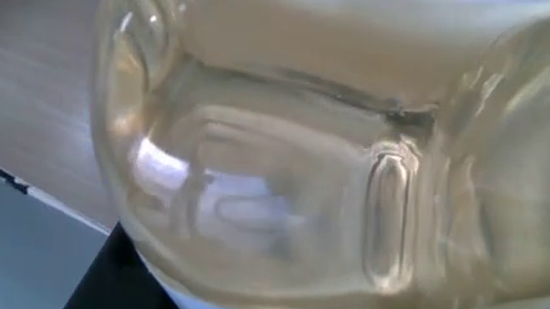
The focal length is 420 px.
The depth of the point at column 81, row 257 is 46 in.
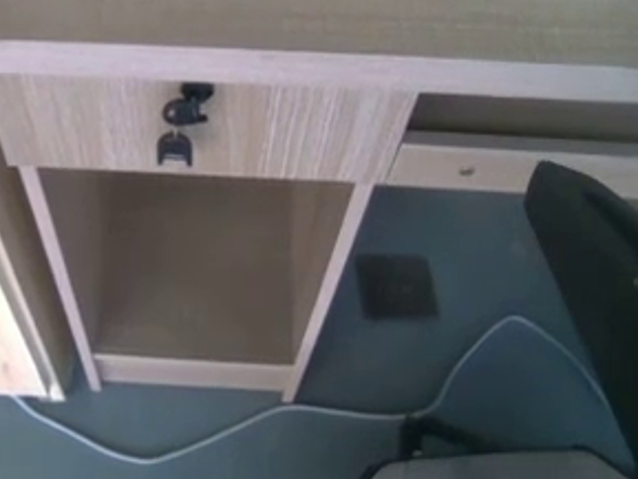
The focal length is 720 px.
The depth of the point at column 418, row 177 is 22 in.
